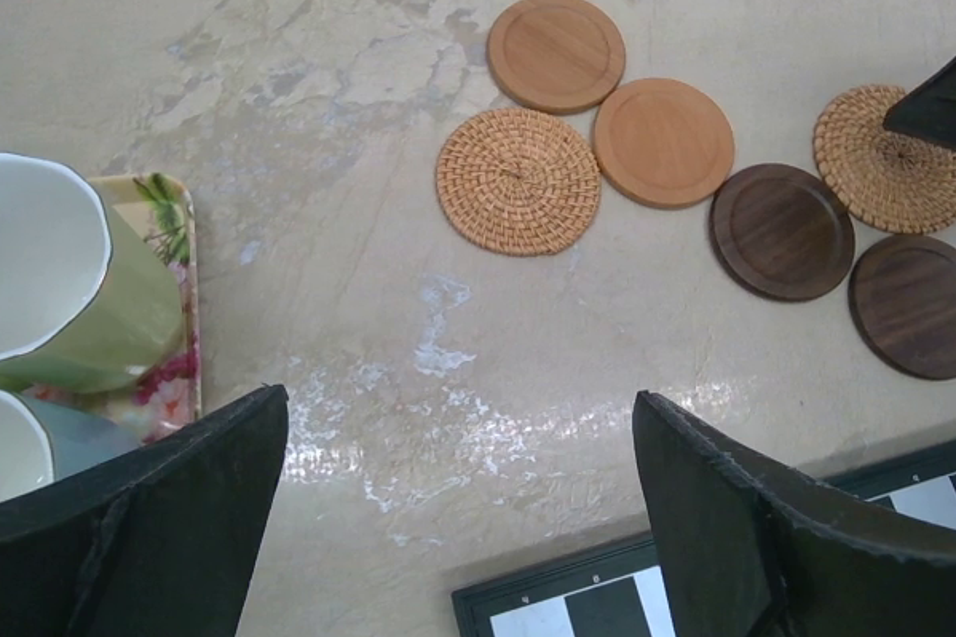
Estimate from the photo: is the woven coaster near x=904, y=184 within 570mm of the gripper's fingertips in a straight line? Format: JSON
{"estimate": true}

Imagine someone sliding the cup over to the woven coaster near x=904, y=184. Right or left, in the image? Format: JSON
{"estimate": "right"}

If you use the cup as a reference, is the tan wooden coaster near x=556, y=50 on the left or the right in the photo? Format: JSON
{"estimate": "right"}

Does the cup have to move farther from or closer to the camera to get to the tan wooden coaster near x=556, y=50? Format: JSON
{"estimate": "farther"}

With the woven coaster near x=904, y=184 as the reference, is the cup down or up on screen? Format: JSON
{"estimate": "down"}

